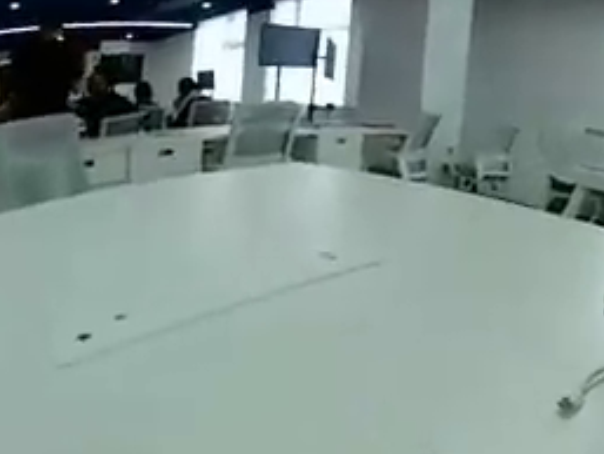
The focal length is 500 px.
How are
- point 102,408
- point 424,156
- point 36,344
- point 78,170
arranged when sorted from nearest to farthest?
point 102,408
point 36,344
point 78,170
point 424,156

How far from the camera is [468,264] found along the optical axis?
45.4 centimetres

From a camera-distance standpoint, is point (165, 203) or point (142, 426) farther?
point (165, 203)

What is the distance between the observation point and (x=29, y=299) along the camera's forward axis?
371 mm

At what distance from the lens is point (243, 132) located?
2.594 m

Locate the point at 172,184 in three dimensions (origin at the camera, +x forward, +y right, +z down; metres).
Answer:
(0.893, -0.237, -0.083)

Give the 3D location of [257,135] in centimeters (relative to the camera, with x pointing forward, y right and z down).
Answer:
(266.5, -24.6, -50.0)

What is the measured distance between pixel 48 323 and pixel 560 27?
4.971 metres

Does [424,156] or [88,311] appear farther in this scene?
[424,156]

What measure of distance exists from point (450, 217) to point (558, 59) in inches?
173.24

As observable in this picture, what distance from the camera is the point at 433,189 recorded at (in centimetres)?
87.2

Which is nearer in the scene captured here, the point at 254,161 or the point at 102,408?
the point at 102,408

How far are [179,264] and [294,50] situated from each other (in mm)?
3851

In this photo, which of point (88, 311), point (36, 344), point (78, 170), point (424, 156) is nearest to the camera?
point (36, 344)

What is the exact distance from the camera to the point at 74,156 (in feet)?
4.146

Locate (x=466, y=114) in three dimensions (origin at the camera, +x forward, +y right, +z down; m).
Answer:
(4.894, 1.646, -1.223)

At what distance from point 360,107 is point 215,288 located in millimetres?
4295

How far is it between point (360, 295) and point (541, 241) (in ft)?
1.027

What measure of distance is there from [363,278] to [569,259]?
25.4 cm

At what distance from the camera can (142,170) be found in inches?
89.76

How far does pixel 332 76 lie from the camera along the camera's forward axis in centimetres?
448.0

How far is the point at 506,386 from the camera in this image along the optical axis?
24.4 cm

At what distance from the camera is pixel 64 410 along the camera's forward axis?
0.224m
